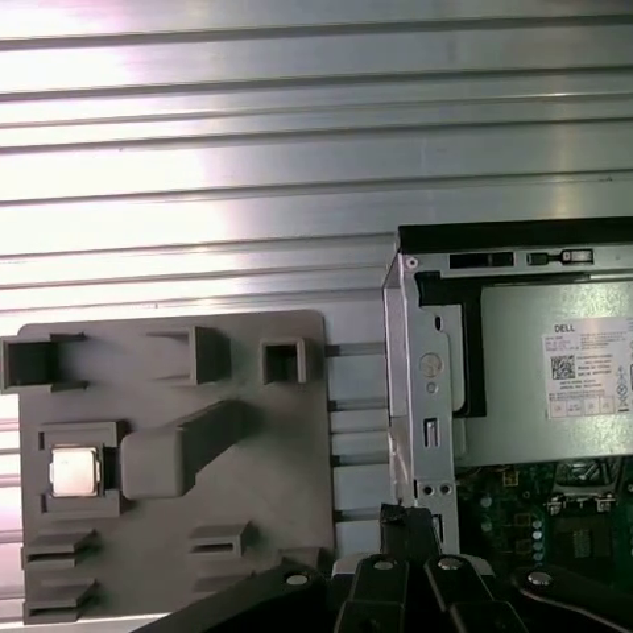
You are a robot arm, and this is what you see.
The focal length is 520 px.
1. Check whether the cpu measures more than 2 centimeters from side to side. Answer yes or no.
Yes.
